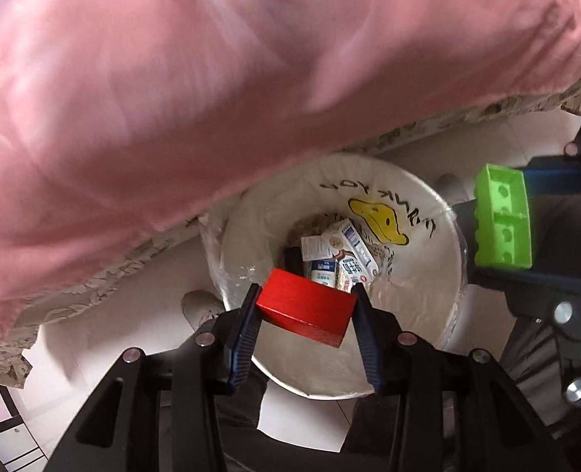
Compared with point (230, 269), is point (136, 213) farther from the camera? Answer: no
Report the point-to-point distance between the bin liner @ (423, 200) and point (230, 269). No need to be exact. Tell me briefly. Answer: 21 cm
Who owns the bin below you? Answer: can't tell from the photo
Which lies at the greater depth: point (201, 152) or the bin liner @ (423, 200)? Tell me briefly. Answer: Farther: the bin liner @ (423, 200)
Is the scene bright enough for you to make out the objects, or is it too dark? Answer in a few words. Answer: bright enough to see
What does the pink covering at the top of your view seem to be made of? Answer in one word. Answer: fabric
